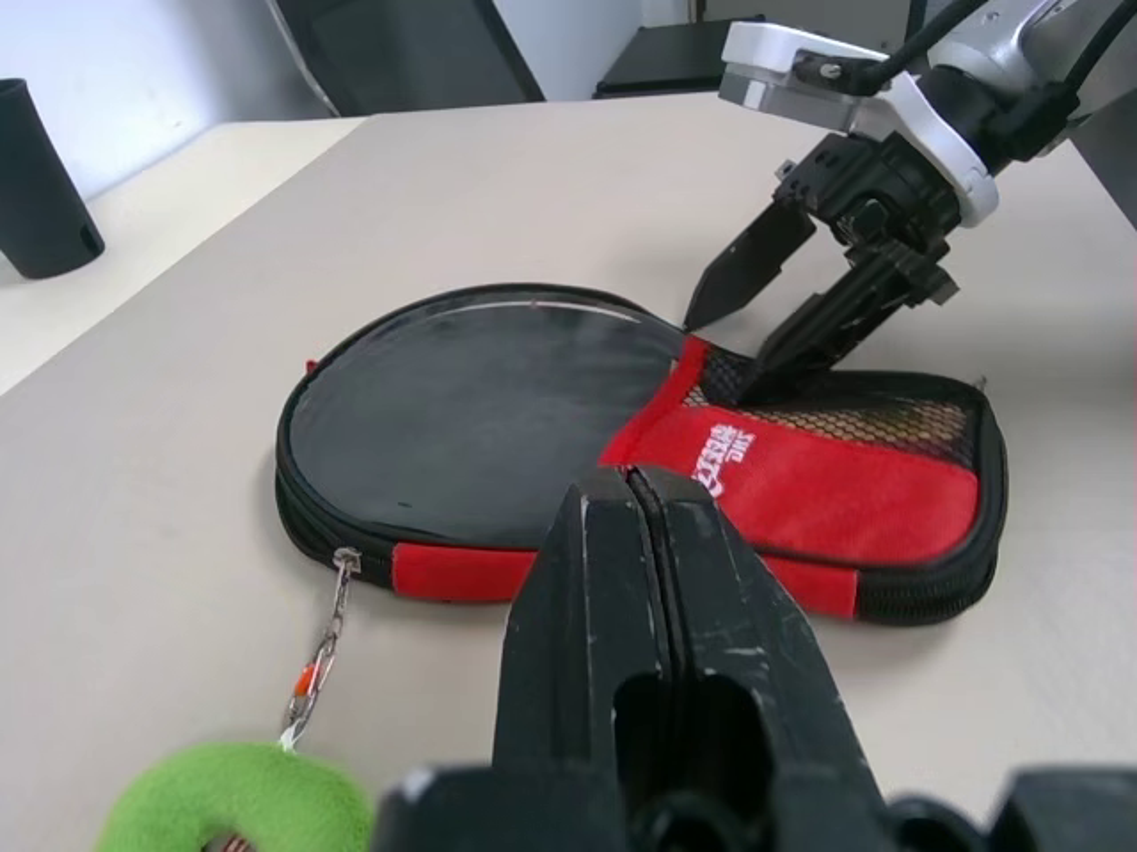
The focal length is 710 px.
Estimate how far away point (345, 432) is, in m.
0.30
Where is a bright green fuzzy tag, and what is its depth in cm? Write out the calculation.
Location: (231, 810)
Endpoints: (121, 796), (365, 796)
Size in pixels = 365 - 121 = 244 px
True size ≈ 6.7 cm
Distance = focal length · true size / size in pixels = 710 · 6.7 / 244 = 19.5 cm
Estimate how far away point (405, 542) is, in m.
0.24
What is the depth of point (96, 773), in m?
0.22
